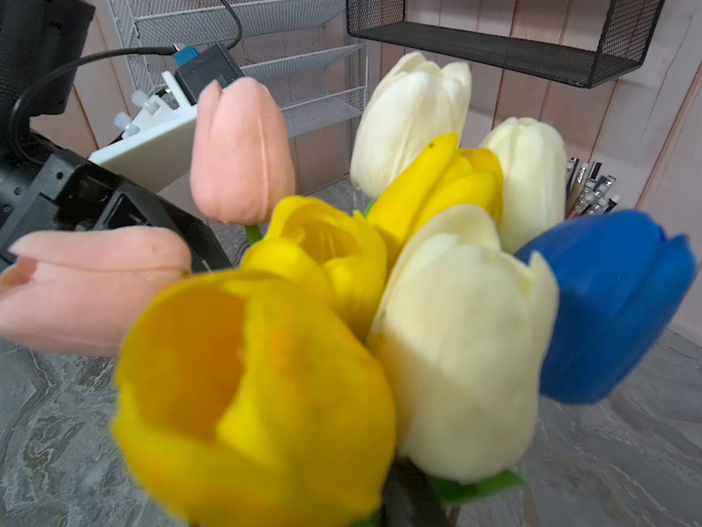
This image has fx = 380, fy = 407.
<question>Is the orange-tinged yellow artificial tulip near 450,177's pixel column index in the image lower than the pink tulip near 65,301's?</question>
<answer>no</answer>
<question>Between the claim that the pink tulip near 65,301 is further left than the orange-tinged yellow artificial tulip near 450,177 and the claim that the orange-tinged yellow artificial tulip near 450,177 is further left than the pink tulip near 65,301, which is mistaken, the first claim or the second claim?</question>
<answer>the second claim</answer>
